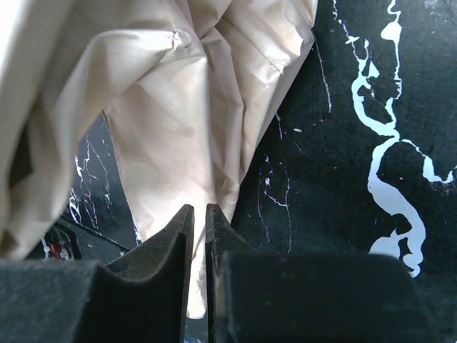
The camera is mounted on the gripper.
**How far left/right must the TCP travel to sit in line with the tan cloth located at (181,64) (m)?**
0.006 m left

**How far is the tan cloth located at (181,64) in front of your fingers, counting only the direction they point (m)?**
roughly 0.036 m

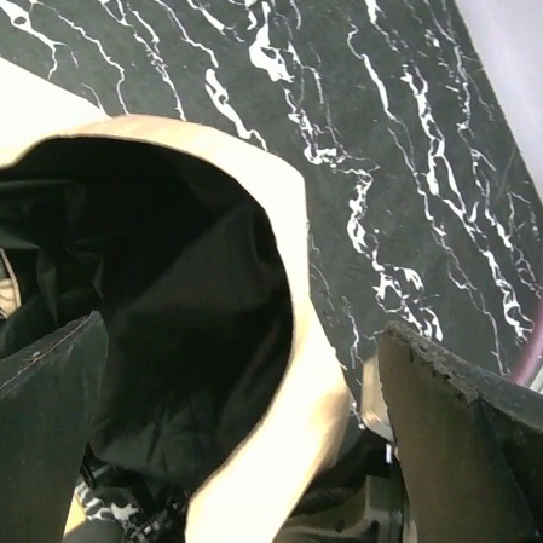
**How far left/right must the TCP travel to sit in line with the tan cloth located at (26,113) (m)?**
0.118 m left

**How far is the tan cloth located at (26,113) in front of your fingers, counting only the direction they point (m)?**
roughly 0.161 m

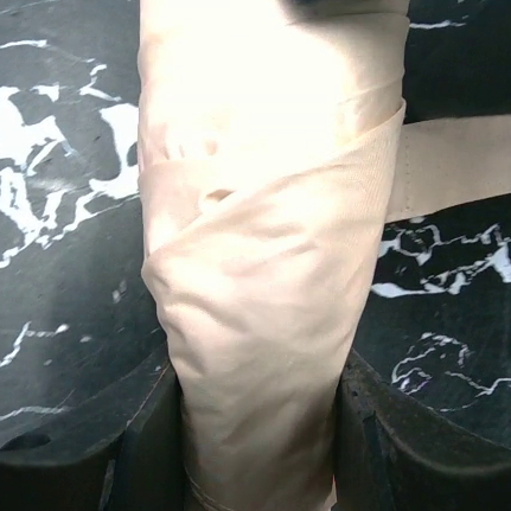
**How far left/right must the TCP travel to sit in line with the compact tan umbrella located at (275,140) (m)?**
0.004 m right

